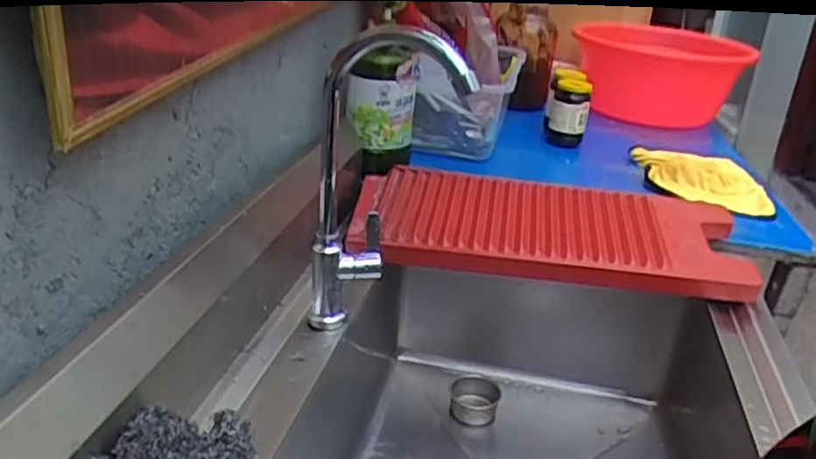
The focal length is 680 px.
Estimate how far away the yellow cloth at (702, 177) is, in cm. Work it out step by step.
Endpoints: (632, 159), (770, 197)
True size ≈ 24.9 cm
Apparent size = sqrt((770 - 632)^2 + (197 - 159)^2) = 143 px
Distance from the camera = focal length * true size / apparent size = 680 * 24.9 / 143 = 118.4 cm
